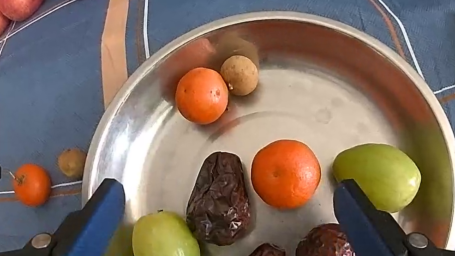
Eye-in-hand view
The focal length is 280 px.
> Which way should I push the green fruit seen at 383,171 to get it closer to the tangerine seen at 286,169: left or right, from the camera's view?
Left.
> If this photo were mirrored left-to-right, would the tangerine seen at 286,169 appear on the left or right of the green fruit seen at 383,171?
Right.
